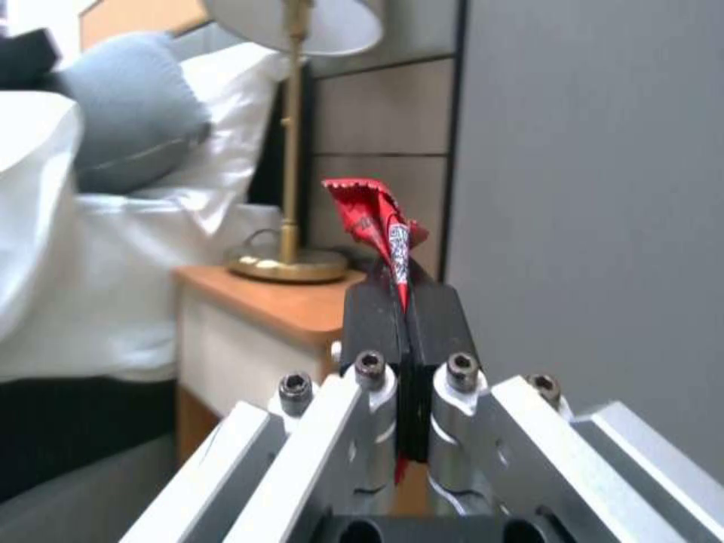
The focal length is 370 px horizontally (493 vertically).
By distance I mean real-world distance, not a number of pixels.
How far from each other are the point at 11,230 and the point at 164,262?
0.782 feet

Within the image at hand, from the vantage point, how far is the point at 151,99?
2.087 ft

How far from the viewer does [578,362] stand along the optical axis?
0.544 meters

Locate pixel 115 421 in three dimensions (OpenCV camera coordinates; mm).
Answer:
(-430, 197, 629)

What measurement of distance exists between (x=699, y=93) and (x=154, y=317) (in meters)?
0.840

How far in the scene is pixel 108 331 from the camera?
23.56 inches

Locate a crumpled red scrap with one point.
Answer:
(372,218)

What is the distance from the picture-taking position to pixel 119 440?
2.091 ft

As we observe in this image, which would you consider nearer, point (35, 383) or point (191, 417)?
point (35, 383)

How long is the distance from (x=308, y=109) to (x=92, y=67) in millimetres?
412

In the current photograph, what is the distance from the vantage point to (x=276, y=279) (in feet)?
2.020

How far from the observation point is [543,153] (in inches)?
21.87

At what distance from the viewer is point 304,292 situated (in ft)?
1.885

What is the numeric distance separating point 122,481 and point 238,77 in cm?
62.6

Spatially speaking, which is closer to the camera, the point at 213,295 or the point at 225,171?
the point at 213,295

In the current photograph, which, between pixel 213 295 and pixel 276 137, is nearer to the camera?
pixel 213 295

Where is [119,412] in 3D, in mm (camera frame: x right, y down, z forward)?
(-426, 187, 632)

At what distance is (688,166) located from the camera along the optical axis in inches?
17.72
